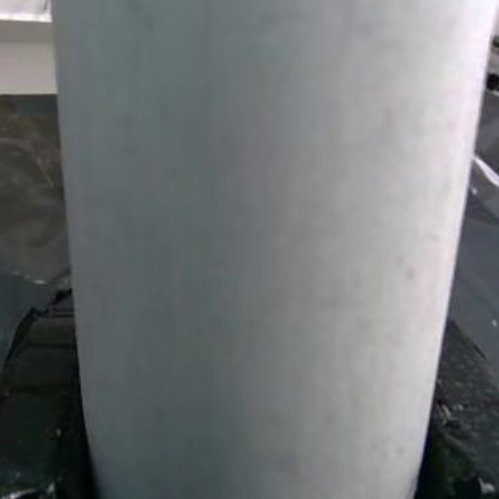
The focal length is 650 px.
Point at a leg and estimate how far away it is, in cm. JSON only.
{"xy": [265, 222], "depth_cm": 5.0}
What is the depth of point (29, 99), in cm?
38.8
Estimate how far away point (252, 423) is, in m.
0.053
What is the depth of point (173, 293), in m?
0.052
